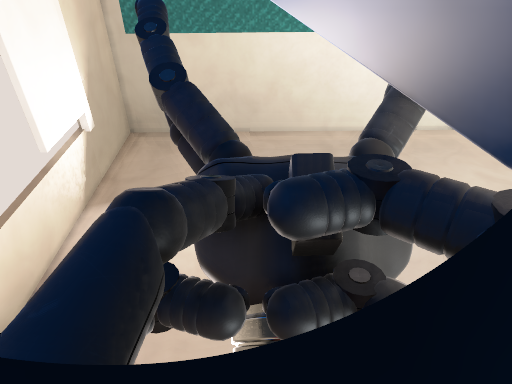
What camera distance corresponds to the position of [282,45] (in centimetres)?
343.9

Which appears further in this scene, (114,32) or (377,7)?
(114,32)

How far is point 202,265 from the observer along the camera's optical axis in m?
0.147

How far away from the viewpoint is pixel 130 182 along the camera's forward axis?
318.2 centimetres

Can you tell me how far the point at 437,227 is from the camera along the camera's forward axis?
8.0 cm

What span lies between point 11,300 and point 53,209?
64.7cm

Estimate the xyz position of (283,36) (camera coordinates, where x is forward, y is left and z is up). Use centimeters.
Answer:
(339.2, -25.6, 144.8)

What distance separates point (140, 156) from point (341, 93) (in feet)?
6.916

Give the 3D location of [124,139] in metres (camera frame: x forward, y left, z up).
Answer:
(3.786, 1.366, 0.545)

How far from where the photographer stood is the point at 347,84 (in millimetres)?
3660

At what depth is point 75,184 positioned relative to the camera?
2756 millimetres

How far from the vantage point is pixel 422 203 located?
0.270 ft

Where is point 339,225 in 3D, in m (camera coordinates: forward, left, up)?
(0.088, -0.020, -0.008)

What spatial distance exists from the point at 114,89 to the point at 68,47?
939mm

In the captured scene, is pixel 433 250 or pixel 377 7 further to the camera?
pixel 377 7

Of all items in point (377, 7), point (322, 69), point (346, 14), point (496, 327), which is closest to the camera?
point (496, 327)

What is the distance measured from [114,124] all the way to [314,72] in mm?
2015

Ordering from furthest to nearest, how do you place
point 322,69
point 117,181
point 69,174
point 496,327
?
point 322,69 > point 117,181 > point 69,174 > point 496,327

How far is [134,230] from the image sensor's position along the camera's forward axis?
70 mm

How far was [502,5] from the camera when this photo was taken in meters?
0.066

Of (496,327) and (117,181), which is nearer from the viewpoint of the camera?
(496,327)

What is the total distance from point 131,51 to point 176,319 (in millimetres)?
3813

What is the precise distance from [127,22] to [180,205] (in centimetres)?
50.7
